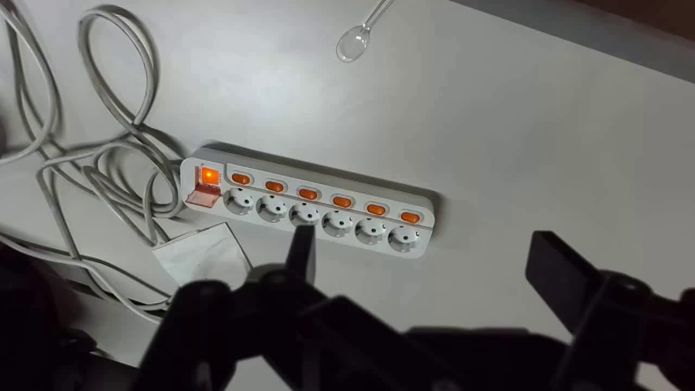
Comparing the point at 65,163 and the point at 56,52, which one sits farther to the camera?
the point at 65,163

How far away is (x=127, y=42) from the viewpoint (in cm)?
45.5

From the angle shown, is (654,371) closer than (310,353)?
No

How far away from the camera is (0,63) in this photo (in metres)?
0.486

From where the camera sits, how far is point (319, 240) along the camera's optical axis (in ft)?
1.813

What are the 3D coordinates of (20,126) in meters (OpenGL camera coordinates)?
(-0.434, 0.093, -0.526)

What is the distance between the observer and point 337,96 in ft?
1.492

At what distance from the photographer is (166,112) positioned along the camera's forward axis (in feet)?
1.616

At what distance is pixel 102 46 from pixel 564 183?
1.847 ft

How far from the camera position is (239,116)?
48.2cm

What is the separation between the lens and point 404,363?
7.4 centimetres

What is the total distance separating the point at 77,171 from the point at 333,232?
36.0cm

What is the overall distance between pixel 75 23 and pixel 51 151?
0.185m

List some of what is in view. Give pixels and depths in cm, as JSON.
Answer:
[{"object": "larger main switch", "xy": [210, 176], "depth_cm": 48.8}]

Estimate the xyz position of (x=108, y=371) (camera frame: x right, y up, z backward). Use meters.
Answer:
(-0.442, -0.319, -0.732)

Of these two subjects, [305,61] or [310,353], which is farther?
[305,61]

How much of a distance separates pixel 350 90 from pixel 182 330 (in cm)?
39.0

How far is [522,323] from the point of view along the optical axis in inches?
22.80
